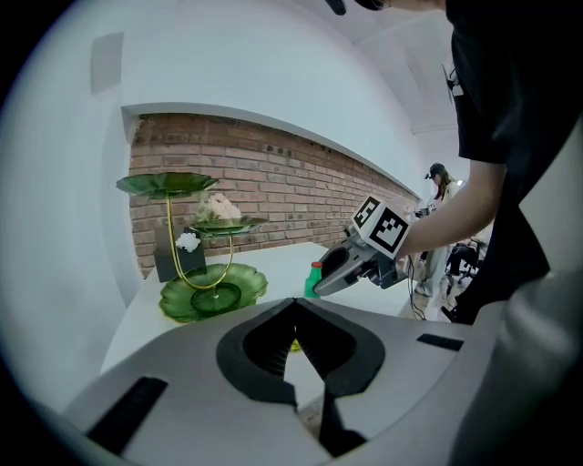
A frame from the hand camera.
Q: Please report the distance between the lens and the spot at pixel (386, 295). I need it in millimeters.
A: roughly 319mm
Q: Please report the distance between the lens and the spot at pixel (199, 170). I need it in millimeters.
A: roughly 553mm
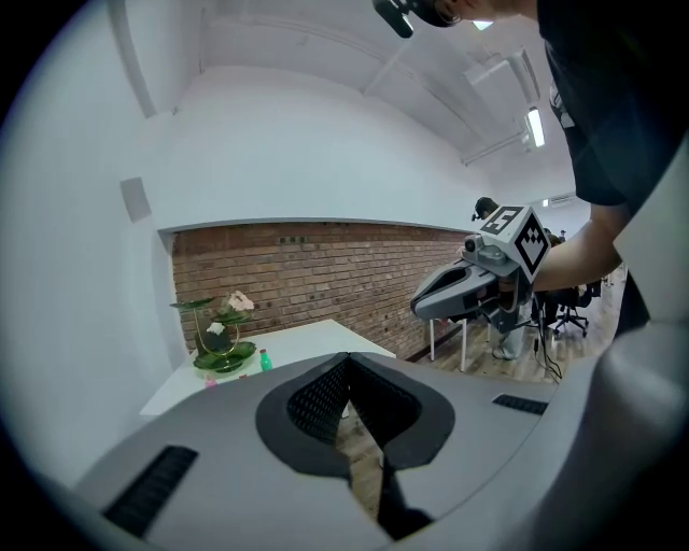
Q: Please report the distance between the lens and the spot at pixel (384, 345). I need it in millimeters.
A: roughly 1363mm
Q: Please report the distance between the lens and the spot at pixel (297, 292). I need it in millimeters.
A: roughly 1062mm
